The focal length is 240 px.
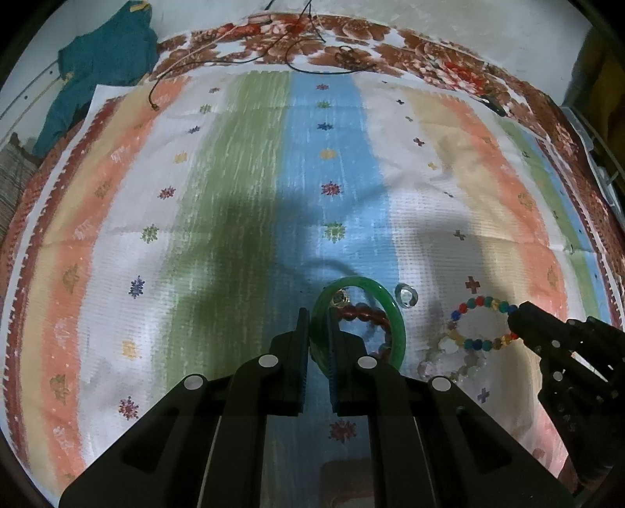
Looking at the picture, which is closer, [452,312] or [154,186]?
[452,312]

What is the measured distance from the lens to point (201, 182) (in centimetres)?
23.9

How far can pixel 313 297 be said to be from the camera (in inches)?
7.77

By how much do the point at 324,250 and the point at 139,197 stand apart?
229 millimetres

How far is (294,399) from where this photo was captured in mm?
65

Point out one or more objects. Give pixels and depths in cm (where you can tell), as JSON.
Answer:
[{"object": "small gold-coloured ring", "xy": [340, 298]}, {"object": "green bangle", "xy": [397, 324]}, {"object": "dark red bead bracelet", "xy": [371, 312]}, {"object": "teal garment", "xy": [101, 66]}, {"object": "pale bead bracelet", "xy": [449, 363]}, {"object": "striped cloth", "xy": [234, 176], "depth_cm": 24.5}]

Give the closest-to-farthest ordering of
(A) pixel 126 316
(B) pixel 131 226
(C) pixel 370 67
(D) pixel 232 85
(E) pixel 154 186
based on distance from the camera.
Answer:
(A) pixel 126 316 → (B) pixel 131 226 → (E) pixel 154 186 → (D) pixel 232 85 → (C) pixel 370 67

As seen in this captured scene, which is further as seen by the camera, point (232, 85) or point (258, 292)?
point (232, 85)

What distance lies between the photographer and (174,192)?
230 mm

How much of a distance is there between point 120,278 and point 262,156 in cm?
20.9

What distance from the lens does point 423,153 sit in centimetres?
29.1

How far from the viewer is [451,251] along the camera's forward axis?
222 mm

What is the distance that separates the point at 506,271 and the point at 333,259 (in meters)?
0.21

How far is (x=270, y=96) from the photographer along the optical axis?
32.1 centimetres

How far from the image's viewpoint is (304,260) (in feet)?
0.69

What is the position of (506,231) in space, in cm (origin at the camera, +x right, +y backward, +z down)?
(25.0, -24.3, -3.5)

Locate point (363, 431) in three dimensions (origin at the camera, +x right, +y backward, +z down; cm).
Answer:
(3.7, -15.3, 13.9)

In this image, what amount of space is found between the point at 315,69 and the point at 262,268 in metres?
0.44
